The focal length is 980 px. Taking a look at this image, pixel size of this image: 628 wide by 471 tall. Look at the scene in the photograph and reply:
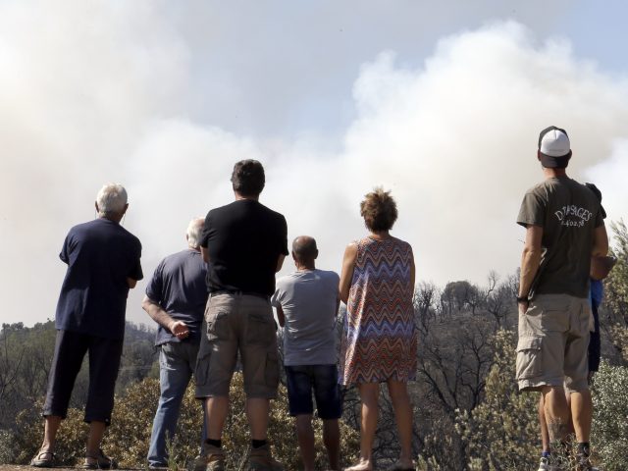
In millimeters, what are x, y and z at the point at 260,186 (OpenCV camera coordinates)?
(-347, -316, 6344)

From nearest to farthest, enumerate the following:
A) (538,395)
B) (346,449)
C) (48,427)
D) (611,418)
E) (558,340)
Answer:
1. (558,340)
2. (48,427)
3. (611,418)
4. (346,449)
5. (538,395)

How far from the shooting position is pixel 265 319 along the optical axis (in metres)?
6.16

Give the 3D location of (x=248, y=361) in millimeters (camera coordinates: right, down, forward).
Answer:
(-412, 797, 6172)

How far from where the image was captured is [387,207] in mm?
6738

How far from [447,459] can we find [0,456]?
23431 mm

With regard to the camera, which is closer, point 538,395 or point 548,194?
point 548,194

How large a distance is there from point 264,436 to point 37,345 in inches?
2730

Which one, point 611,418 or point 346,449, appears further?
point 346,449

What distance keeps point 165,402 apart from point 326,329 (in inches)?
52.5

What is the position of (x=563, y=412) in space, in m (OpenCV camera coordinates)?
(1.54, 1.09, 6.02)

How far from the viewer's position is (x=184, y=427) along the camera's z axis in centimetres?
2608

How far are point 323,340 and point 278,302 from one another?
451 mm

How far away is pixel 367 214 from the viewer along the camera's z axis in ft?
22.1

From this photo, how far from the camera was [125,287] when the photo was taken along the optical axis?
24.2ft

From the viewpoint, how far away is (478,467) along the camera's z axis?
90.9ft

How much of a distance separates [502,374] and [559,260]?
27192 millimetres

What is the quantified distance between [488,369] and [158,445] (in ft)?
166

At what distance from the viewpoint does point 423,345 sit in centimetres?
5900

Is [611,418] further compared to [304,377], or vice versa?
[611,418]

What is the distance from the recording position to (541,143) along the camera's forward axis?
6258 millimetres

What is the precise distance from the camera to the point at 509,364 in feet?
110

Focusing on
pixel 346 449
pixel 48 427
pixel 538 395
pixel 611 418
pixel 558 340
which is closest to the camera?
pixel 558 340
